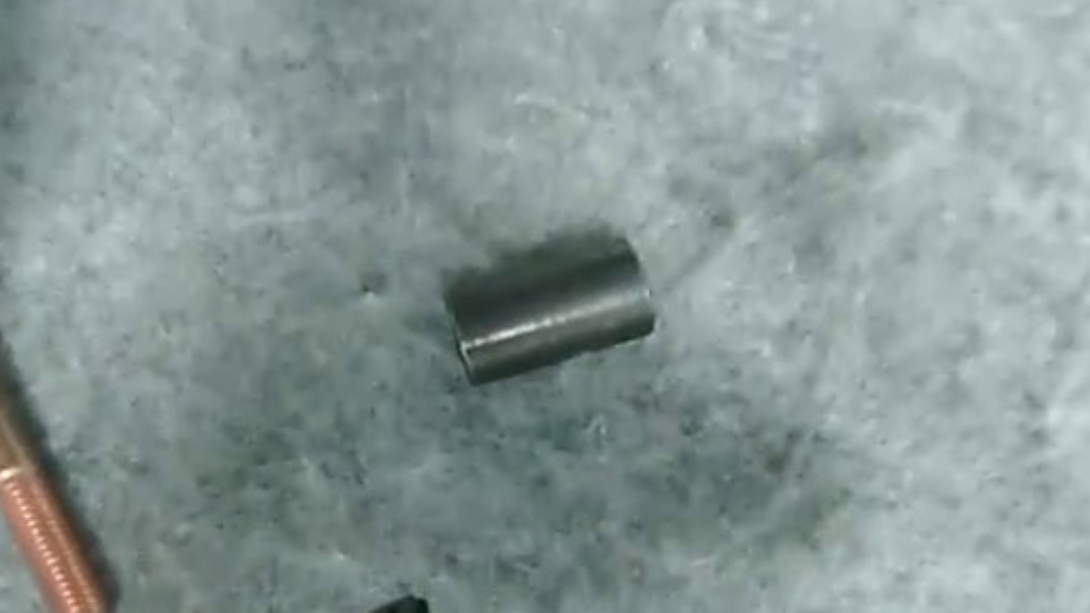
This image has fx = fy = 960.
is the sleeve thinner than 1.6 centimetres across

no

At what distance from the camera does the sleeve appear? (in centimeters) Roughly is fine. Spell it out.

sixteen centimetres

